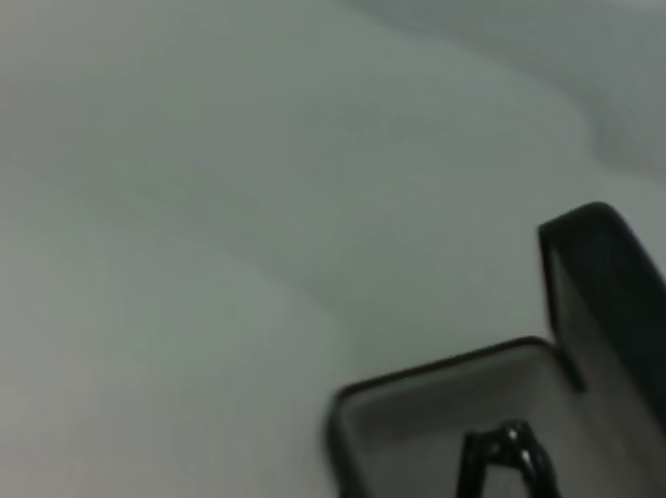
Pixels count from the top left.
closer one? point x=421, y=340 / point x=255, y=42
point x=421, y=340
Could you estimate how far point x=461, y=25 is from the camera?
387 mm
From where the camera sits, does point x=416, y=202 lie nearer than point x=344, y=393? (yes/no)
no
